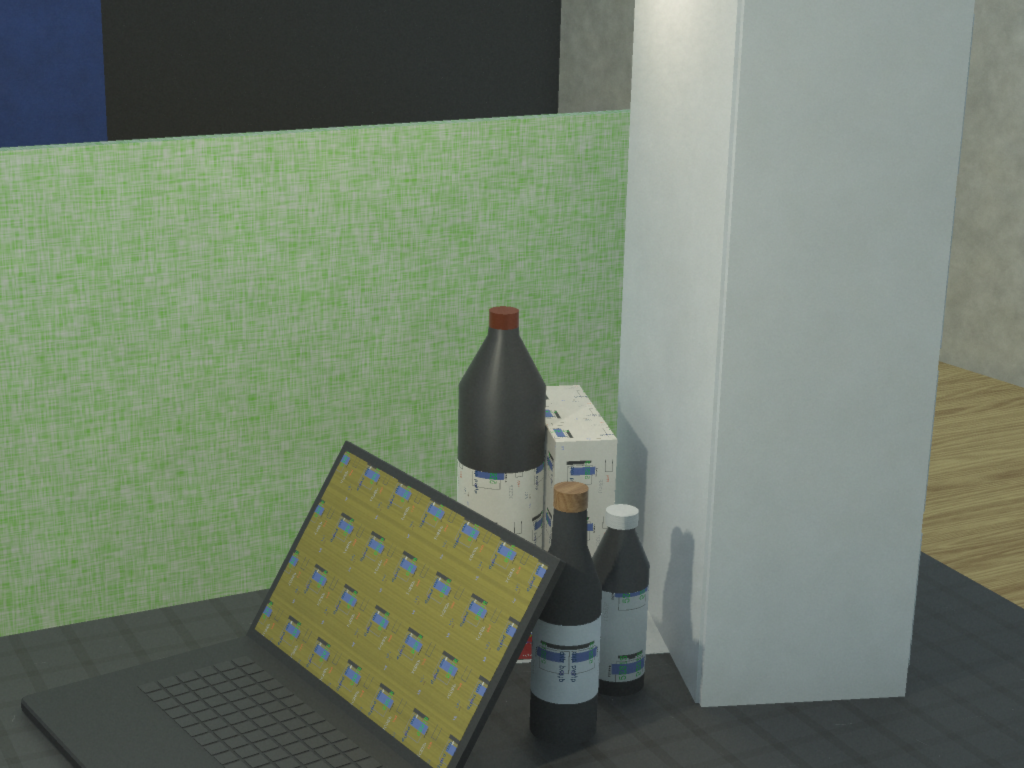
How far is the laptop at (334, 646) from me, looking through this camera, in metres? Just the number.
1.62
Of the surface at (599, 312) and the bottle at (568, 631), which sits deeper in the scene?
surface at (599, 312)
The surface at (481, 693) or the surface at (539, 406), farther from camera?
surface at (539, 406)
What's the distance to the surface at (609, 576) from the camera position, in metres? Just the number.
1.61
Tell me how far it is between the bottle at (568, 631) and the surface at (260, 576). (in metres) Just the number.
0.80
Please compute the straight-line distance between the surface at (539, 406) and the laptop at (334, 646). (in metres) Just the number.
0.32
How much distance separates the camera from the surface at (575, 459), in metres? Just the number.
1.75
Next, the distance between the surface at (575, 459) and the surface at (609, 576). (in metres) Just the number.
0.17
